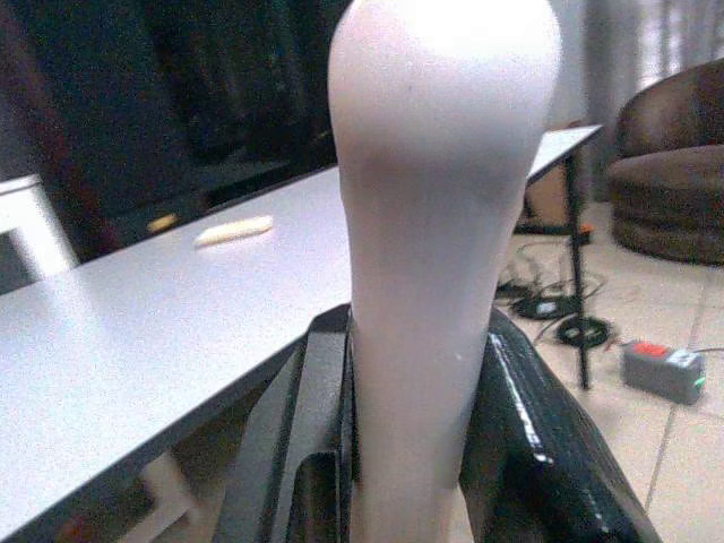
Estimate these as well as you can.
If I drew a straight line from pixel (503,421) to pixel (44,508), how long would it be, in cm?

29.8 centimeters

what depth is pixel (503,421) at
[cm]

6.3 centimeters

Pixel (44,508): more than 49 centimeters from the lens or not?

Nope

How far apart, point to point, are pixel (68,111) and pixel (328,413), in cm?

101.5 centimeters

